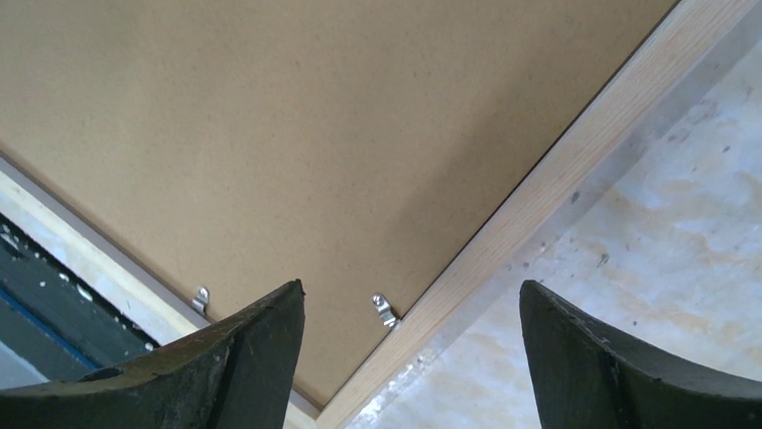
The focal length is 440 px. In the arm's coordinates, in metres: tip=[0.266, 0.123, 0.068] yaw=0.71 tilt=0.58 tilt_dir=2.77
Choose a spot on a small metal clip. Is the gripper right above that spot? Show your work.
Small metal clip: at (383, 306)
Spot straight below the gripper: (443, 241)
Gap right in the picture ≈ -0.030 m
Gap up in the picture ≈ -0.038 m
Picture right, in the arm's axes = (cos(yaw), sin(yaw)) = (cos(0.71), sin(0.71)) = (0.758, 0.652)
Picture up, in the arm's axes = (-sin(yaw), cos(yaw)) = (-0.652, 0.758)
Move = gap right × picture right + gap up × picture up = -0.030 × (0.758, 0.652) + (-0.038) × (-0.652, 0.758) = (0.002, -0.048) m
Goal = tip + move = (0.266, 0.123) + (0.002, -0.048) = (0.268, 0.075) m
Length of the move = √(0.002² + (-0.048)²) = 0.048 m
Lined up (within 0.02 m)? 0.048 ≥ 0.02, so no
